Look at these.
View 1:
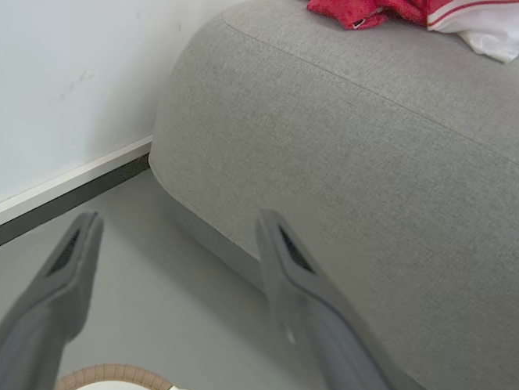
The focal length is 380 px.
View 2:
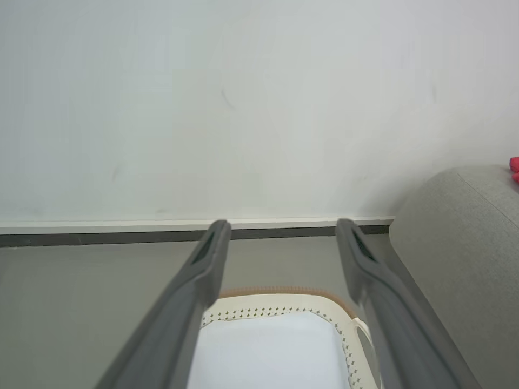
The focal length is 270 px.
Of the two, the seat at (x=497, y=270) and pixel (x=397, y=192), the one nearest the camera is the seat at (x=497, y=270).
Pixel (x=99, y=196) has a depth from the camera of 57.6 cm.
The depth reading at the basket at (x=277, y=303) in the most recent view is 46.5 cm.
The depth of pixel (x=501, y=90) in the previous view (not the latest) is 38.4 cm.
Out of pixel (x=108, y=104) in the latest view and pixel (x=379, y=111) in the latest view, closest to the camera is pixel (x=108, y=104) in the latest view.
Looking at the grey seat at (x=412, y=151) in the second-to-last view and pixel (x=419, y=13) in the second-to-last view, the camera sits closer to the grey seat at (x=412, y=151) in the second-to-last view.
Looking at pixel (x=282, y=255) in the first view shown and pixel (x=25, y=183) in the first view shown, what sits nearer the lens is pixel (x=282, y=255) in the first view shown.
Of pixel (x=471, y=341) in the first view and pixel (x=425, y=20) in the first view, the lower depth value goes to pixel (x=471, y=341) in the first view.
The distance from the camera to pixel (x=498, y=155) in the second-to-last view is 34.5 cm.
